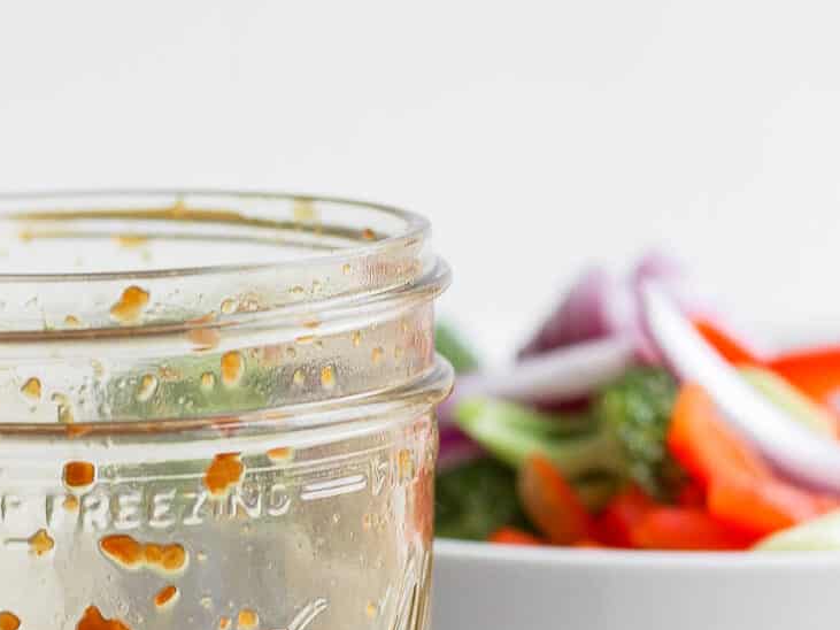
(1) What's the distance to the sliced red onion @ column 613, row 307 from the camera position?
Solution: 0.625 meters
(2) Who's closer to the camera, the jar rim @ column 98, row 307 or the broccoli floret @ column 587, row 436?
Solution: The jar rim
